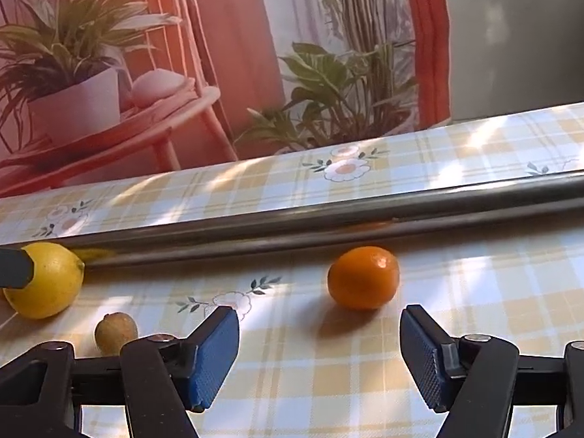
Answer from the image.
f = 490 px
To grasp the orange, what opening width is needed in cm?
4.0

